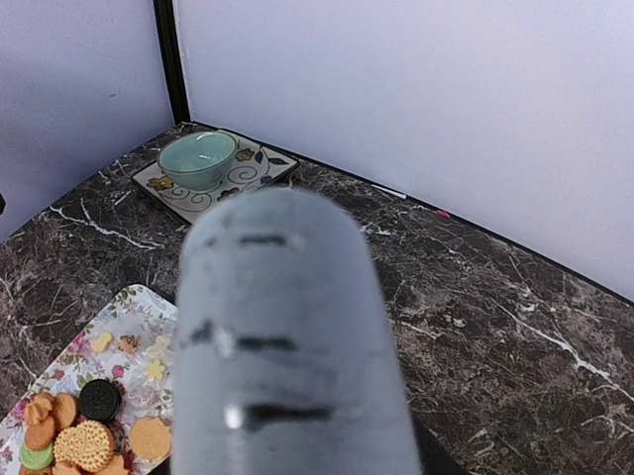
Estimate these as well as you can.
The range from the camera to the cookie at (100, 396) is 26 centimetres.
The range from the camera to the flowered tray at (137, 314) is 34 centimetres.
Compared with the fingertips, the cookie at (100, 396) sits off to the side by 20 centimetres left.
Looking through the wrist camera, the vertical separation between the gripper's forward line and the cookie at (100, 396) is 16 centimetres down.
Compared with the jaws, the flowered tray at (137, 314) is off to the left.
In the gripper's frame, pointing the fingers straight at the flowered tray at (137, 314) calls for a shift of 19 centimetres left and 14 centimetres down.
